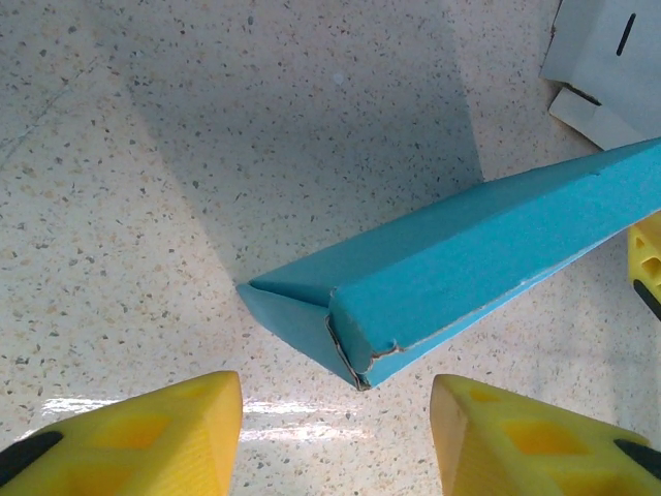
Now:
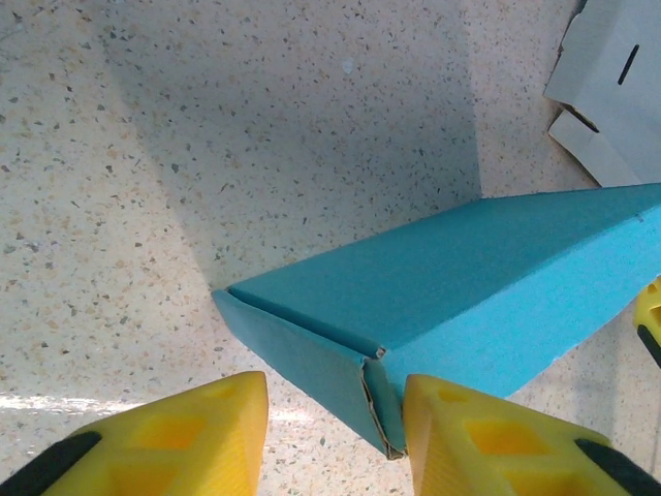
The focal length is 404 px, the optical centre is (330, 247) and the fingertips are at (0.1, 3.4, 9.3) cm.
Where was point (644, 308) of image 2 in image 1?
[636, 262]
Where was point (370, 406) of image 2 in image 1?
[337, 348]
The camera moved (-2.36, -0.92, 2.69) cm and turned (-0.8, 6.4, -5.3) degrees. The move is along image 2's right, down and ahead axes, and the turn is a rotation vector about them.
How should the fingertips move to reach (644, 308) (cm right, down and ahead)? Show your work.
Match in image 1: (636, 262)
Lens distortion: small
Without the rotation = (636, 262) rotated by (0.8, -6.4, 5.3) degrees = (568, 280)
Parallax in x = 568 - 644 = -76 px
Pixels from centre = 568 - 330 = 238 px
Depth = (focal length · move right - pixels from centre · move ahead) / parallax = (404 · (-2.36) - 238 · 2.69) / (-76) = (-953.44 - 640.22) / (-76) = -1593.66 / (-76) = 21.0 cm
Right of the camera ≈ 16.6 cm
Down from the camera ≈ 3.2 cm
From the fingertips = (right, down, depth) - fingertips = (16.6, 3.2, 21.0) - (0.1, 3.4, 9.3) = (16.5, -0.2, 11.7) cm
If I closed now, would that point be between the fingertips? no
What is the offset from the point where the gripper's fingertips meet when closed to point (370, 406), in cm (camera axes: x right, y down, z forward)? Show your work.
Match in image 1: (337, 348)
Lens distortion: small
Without the rotation = (337, 348) rotated by (0.8, -6.4, 5.3) degrees = (283, 341)
Parallax in x = 283 - 370 = -87 px
Pixels from centre = 283 - 330 = -47 px
Depth = (focal length · move right - pixels from centre · move ahead) / parallax = (404 · (-2.36) - (-47) · 2.69) / (-87) = (-953.44 - (-126.43)) / (-87) = -827.01 / (-87) = 9.5 cm
Right of the camera = (x - centre x) · depth / focal length = (370 - 330) · 9.5 / 404 = 0.9 cm
Down from the camera = (y - centre y) · depth / focal length = (406 - 247) · 9.5 / 404 = 3.7 cm
From the fingertips = (right, down, depth) - fingertips = (0.9, 3.7, 9.5) - (0.1, 3.4, 9.3) = (0.8, 0.3, 0.2) cm
If I closed now, would that point be between the fingertips? yes
